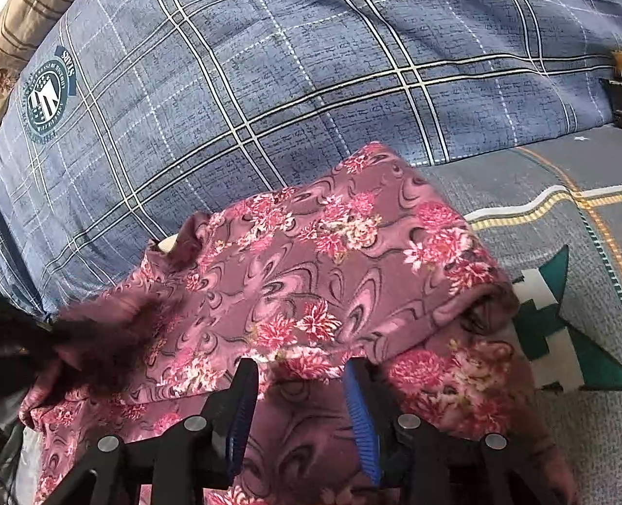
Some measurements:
1. Distance from camera: which is greater, the blue plaid quilt seen at (243,78) or the pink floral garment seen at (331,287)?
Options: the pink floral garment | the blue plaid quilt
the blue plaid quilt
2. I'd like the distance from the camera to the spot at pixel (305,117).
Options: 25.1 cm | 41.3 cm
25.1 cm
3. Tell me the distance from the viewpoint to the spot at pixel (530,330).
Options: 9.6 cm | 20.5 cm | 43.9 cm
9.6 cm
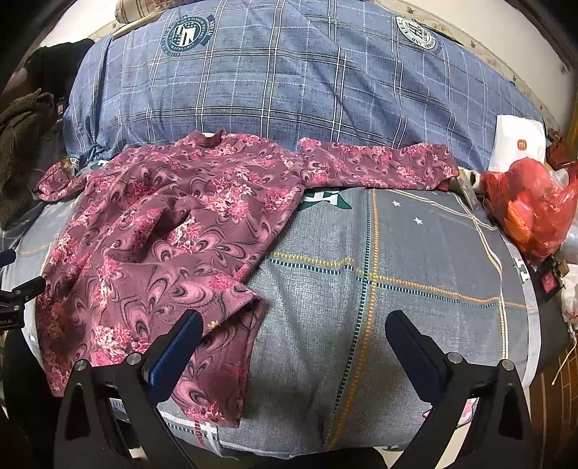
4. Distance from camera: which is greater, the spot at pixel (279,178) or the grey bedsheet seen at (415,253)?
Options: the grey bedsheet seen at (415,253) | the spot at pixel (279,178)
the spot at pixel (279,178)
5. I'd like the distance from the camera to the spot at pixel (227,360).
Options: 32.9 cm | 15.2 cm
15.2 cm
6. Tell me the distance from the viewpoint to the spot at pixel (451,272).
Options: 16.1 cm | 23.1 cm | 47.5 cm | 33.1 cm
23.1 cm
